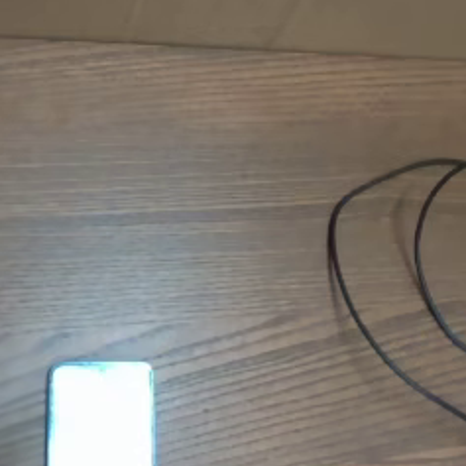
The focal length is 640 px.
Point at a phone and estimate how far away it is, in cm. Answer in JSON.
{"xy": [101, 406], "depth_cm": 45.9}
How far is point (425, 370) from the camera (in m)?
0.55
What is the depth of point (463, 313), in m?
0.58
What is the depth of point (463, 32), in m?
0.64
